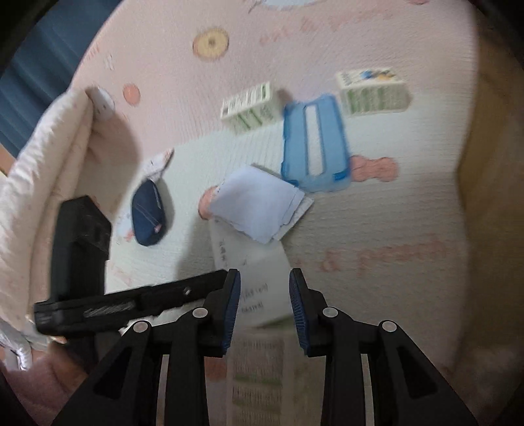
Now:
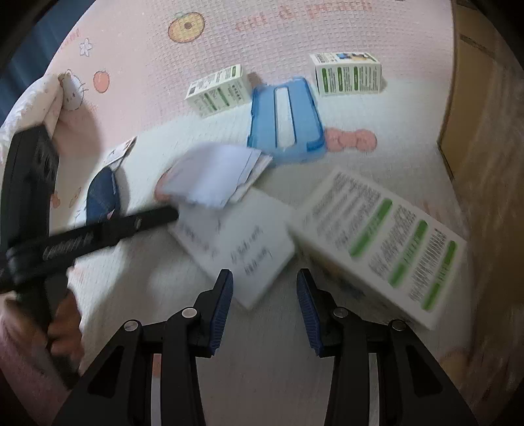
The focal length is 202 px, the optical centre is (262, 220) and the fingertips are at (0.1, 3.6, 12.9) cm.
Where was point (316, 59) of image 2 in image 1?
[342, 80]
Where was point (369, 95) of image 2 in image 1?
[393, 115]
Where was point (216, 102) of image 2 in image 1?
[249, 122]
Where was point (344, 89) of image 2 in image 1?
[370, 109]
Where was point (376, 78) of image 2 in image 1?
[400, 97]
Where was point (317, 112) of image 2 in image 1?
[344, 137]
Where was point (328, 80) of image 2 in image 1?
[354, 102]
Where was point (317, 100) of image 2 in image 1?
[344, 122]
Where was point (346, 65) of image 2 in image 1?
[371, 87]
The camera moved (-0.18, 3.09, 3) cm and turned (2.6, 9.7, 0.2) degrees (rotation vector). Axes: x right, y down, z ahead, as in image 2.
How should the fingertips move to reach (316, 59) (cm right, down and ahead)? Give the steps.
Match in image 1: (342, 80)
Lens distortion: too large to triangulate
Depth by eye ≈ 17.6 cm
Right of the camera ≈ 6.4 cm
Down from the camera ≈ -19.1 cm
Offset = (right, down, depth) - fingertips = (6.4, -19.1, 17.6) - (0.1, 3.6, 12.9) = (6.3, -22.7, 4.7) cm
Between the fingers? no
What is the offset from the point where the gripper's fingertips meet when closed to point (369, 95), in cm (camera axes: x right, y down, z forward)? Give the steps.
Match in image 1: (393, 115)
Lens distortion: too large to triangulate
Depth by eye ≈ 18.5 cm
Right of the camera ≈ 12.9 cm
Down from the camera ≈ -15.2 cm
Offset = (right, down, depth) - fingertips = (12.9, -15.2, 18.5) - (0.1, 3.6, 12.9) = (12.8, -18.8, 5.6) cm
Between the fingers? no
